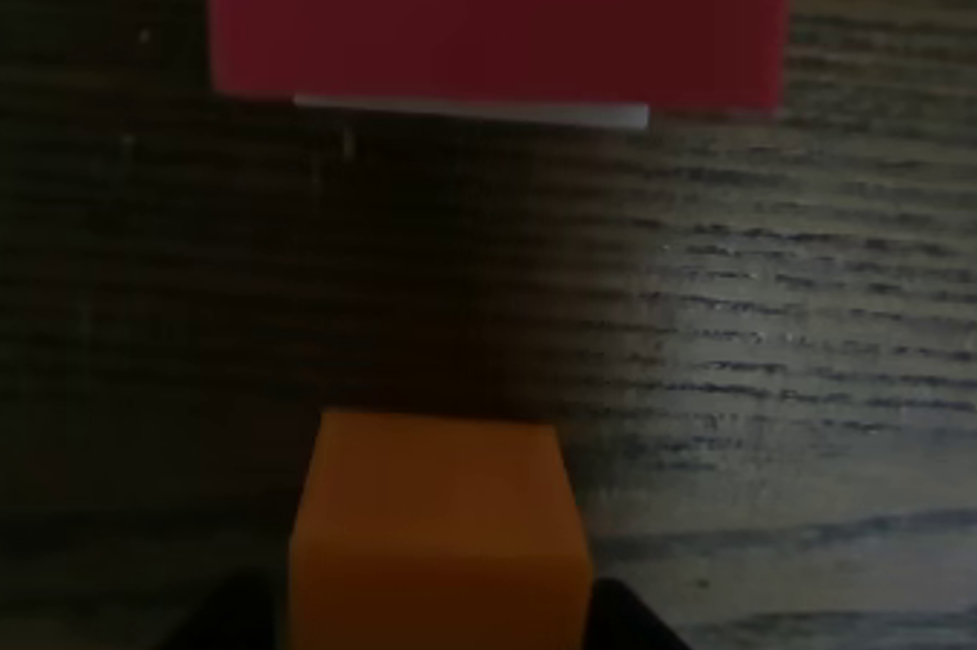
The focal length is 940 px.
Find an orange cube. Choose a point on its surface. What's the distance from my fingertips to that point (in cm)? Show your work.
Where the fingertips would meet: at (418, 634), depth ≈ 9.6 cm
Orange cube: at (440, 559), depth ≈ 7.9 cm
Ahead = object depth - fingertip depth = 7.9 - 9.6 = -1.7 cm
Right of the fingertips ≈ 0.2 cm
Down from the fingertips ≈ -1.3 cm
Distance = √(ahead² + right² + down²) = √((-1.7)² + 0.2² + (-1.3)²) = 2.1 cm
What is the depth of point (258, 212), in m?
0.096
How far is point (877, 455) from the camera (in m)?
0.103
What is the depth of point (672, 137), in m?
0.094
